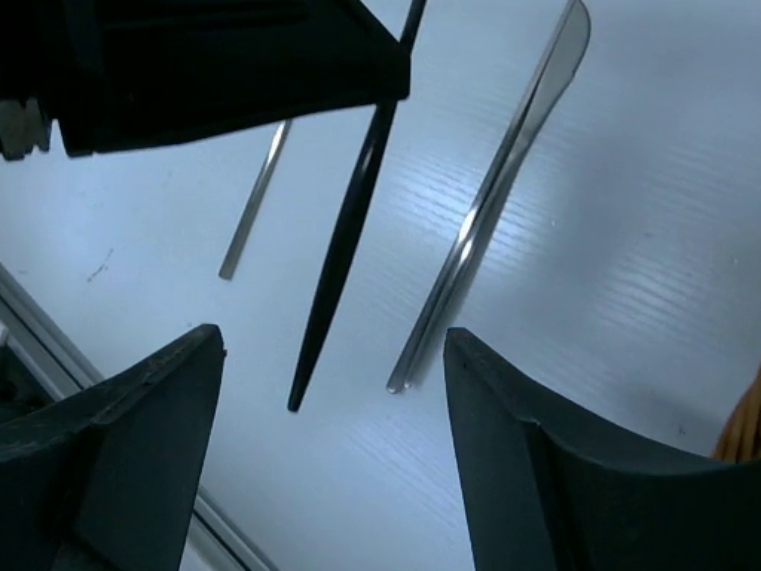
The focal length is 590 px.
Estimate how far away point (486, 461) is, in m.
0.100
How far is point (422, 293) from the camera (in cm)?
31.8
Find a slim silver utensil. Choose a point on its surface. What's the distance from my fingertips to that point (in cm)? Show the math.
Where the fingertips would meet: at (330, 338), depth ≈ 14.9 cm
Slim silver utensil: at (564, 55), depth ≈ 29.1 cm
Ahead = object depth − fingertip depth = 29.1 − 14.9 = 14.2 cm
Right of the fingertips ≈ 11.2 cm
Down from the fingertips ≈ -12.3 cm
Total distance = √(ahead² + right² + down²) = √(14.2² + 11.2² + (-12.3)²) = 21.9 cm
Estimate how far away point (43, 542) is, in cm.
6.6
